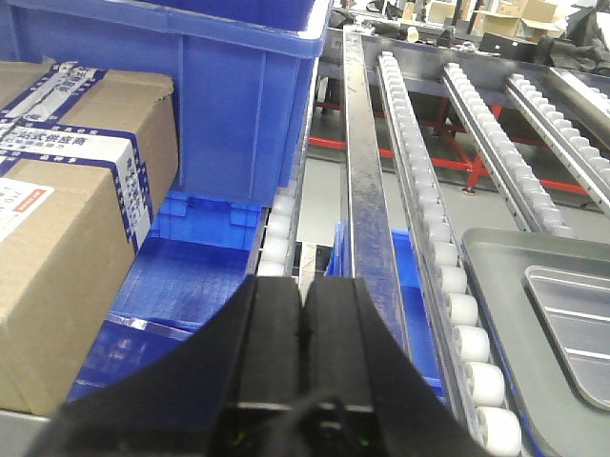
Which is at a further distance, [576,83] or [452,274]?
[576,83]

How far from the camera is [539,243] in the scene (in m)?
0.465

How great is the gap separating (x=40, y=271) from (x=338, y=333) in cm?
18.3

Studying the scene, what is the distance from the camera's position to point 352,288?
0.110 metres

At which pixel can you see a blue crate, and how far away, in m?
[206, 105], 0.392 m

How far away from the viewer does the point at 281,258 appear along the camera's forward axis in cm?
46.9

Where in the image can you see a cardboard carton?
(68,219)

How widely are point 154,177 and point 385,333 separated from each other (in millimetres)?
301

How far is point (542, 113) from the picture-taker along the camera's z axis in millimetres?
812

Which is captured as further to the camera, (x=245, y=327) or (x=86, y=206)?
(x=86, y=206)

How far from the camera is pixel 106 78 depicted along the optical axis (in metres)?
0.369

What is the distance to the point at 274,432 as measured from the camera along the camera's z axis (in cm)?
7.3

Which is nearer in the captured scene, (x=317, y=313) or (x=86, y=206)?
(x=317, y=313)

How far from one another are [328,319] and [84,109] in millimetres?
289

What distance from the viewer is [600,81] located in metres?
1.010

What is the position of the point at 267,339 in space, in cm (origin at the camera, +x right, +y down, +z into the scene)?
(-0.5, 2.6, 9.2)

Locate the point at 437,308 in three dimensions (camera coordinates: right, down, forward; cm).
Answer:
(13.0, 9.3, 43.1)

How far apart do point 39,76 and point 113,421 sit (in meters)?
0.372

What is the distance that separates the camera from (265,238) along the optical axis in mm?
479
